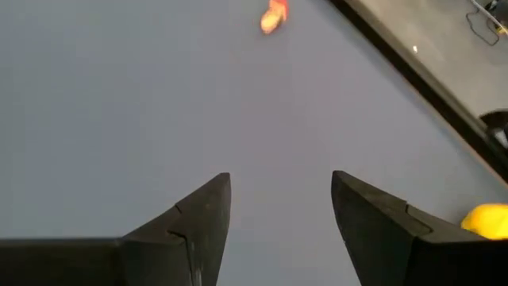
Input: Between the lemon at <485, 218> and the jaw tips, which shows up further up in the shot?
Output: the jaw tips
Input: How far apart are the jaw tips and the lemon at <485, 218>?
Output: 0.251 m
